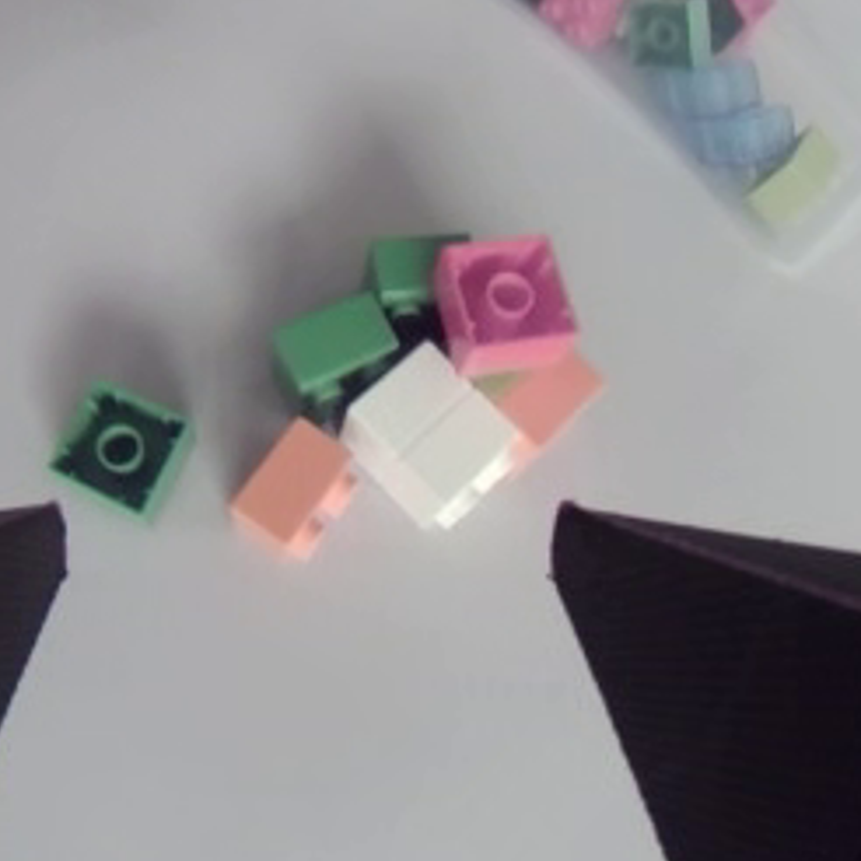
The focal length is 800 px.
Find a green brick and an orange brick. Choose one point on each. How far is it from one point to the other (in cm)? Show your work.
Green brick: at (120, 453), depth ≈ 22.3 cm
Orange brick: at (299, 488), depth ≈ 20.6 cm
Offset across the image ≈ 5.2 cm
Depth offset = 22.3 - 20.6 = 1.7 cm
Distance = √(offset across the image² + depth offset²) = √(5.2² + 1.7²) = 5.5 cm
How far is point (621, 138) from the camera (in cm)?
30.7
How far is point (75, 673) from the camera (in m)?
0.208
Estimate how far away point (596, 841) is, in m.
0.192
